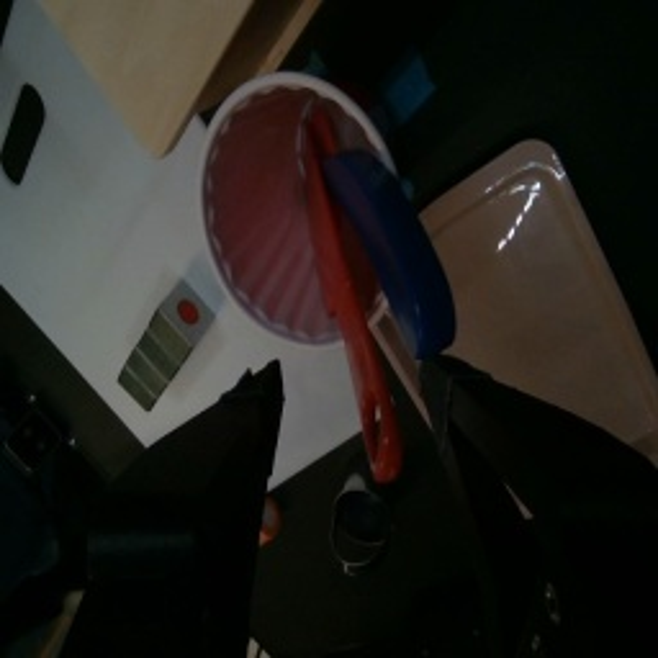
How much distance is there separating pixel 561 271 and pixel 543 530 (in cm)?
22.8

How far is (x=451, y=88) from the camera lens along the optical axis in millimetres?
240

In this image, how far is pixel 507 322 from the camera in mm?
289

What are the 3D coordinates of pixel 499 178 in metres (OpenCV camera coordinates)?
(0.106, -0.071, 0.251)

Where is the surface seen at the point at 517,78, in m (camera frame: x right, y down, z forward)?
(0.107, -0.109, 0.230)

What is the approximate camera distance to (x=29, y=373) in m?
0.455

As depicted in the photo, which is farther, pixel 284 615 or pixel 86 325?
pixel 284 615

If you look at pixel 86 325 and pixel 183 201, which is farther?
pixel 86 325

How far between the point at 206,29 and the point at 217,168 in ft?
0.150

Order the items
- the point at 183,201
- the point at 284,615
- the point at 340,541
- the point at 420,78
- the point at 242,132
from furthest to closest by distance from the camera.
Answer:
the point at 284,615
the point at 340,541
the point at 183,201
the point at 420,78
the point at 242,132

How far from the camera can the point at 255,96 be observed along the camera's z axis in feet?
0.555

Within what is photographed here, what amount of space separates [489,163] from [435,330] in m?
0.150

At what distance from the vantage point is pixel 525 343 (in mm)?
292

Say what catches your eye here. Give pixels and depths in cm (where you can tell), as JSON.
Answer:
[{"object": "blue knife", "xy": [404, 260], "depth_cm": 13.8}, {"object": "red knife", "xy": [343, 296]}, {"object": "red cup", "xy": [271, 209], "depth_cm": 23.4}]

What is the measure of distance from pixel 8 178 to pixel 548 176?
16.89 inches

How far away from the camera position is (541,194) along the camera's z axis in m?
0.250

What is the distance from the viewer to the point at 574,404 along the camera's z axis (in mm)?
302

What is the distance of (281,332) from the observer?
8.27 inches
